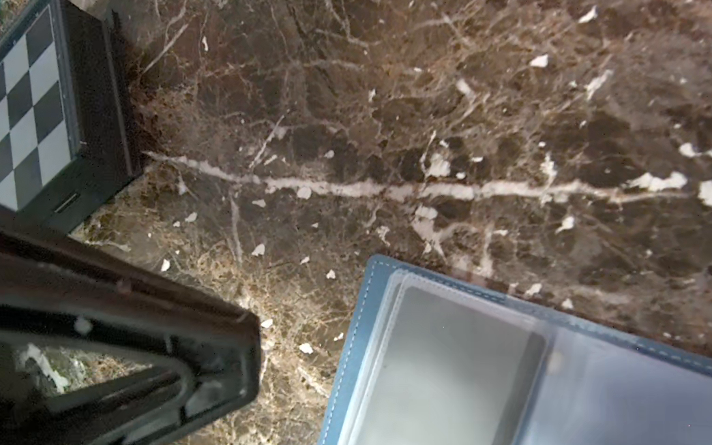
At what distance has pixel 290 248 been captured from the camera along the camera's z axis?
223 mm

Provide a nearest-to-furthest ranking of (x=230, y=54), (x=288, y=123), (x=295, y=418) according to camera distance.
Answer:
(x=295, y=418), (x=288, y=123), (x=230, y=54)

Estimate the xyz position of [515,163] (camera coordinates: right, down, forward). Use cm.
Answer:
(6.0, -1.9, 17.8)

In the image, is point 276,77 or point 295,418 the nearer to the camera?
point 295,418

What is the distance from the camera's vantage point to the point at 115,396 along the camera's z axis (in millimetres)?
101

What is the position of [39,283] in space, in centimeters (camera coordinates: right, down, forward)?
(-5.5, 1.0, 8.0)

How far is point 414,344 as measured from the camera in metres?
0.170

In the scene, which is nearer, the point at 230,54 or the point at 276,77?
the point at 276,77

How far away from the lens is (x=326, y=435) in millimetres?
185

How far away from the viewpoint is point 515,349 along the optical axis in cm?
15.2

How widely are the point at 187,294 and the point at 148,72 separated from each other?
0.251 m

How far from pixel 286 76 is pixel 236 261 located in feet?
0.301

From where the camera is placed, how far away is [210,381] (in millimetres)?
93

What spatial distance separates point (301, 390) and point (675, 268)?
150mm

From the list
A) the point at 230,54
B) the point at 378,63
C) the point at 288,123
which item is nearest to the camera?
the point at 378,63

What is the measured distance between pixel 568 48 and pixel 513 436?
13.3 cm

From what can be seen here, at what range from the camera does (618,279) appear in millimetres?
151

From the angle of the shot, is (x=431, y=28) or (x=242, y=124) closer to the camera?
(x=431, y=28)

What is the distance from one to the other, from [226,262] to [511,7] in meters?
0.169

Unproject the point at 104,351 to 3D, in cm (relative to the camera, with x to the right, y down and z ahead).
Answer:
(-4.7, 2.3, 8.4)

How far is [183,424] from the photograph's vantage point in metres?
0.092

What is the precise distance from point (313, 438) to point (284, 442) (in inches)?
0.62

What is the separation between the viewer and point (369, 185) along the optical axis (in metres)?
0.208
